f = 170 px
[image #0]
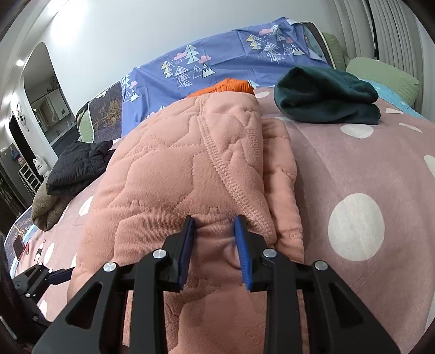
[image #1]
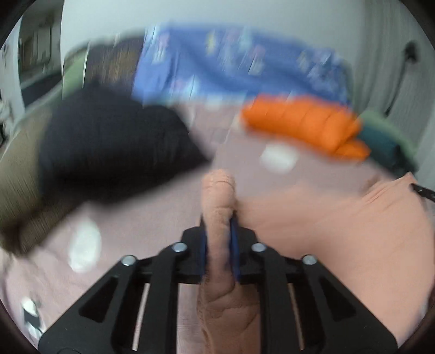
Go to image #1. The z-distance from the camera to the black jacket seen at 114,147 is 15.2 cm.
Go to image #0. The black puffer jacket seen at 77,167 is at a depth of 42.3 cm.
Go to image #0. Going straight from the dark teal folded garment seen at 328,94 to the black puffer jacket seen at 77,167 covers 70.5 cm.
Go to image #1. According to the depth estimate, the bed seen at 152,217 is 18.8 cm from the camera.
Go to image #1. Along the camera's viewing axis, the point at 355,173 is 28.7 cm out.
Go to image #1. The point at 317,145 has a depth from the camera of 32.0 cm.
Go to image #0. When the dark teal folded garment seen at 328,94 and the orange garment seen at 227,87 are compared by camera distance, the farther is the orange garment.
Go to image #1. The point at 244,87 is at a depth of 85.1 cm.
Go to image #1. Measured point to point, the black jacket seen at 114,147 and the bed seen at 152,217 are 9.4 cm apart.
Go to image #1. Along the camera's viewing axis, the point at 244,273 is 6.4 cm out.
